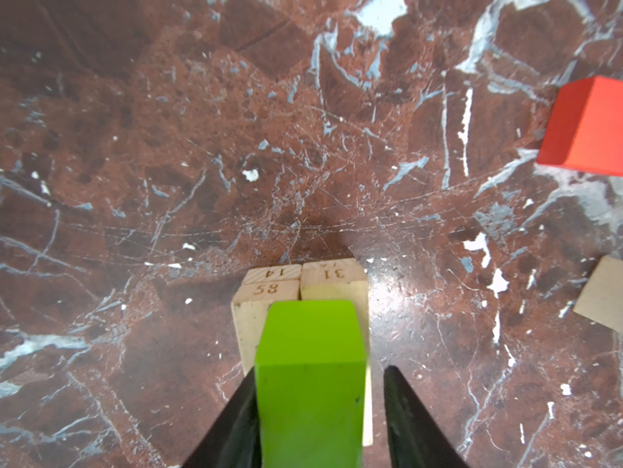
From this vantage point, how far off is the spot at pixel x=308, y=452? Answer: 2.9 inches
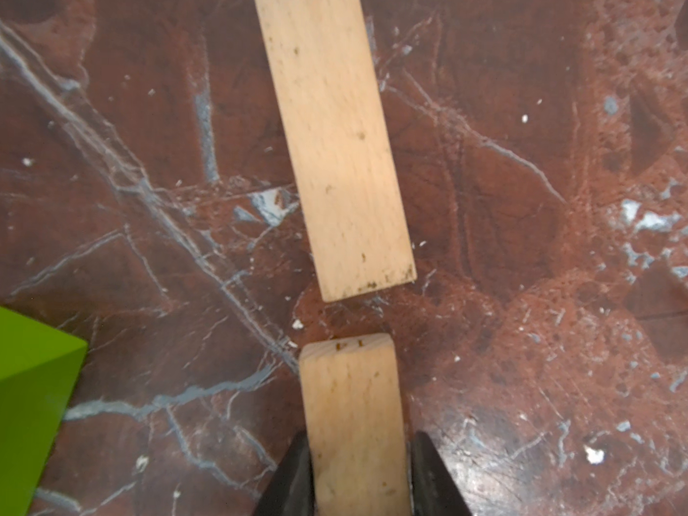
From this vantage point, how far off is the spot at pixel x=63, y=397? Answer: 3.7 inches
